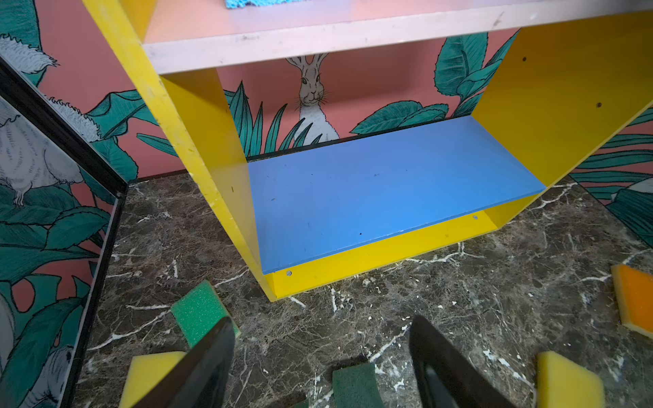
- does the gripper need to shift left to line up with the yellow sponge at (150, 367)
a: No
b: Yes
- b: Yes
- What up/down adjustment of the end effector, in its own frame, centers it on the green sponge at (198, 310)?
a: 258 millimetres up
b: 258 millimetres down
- b: 258 millimetres down
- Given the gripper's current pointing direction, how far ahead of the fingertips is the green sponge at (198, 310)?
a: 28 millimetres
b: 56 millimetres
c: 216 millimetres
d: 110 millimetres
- c: 216 millimetres
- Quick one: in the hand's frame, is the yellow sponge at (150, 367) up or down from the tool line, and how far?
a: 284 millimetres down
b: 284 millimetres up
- a: 284 millimetres down
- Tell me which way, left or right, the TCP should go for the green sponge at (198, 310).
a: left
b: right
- a: left
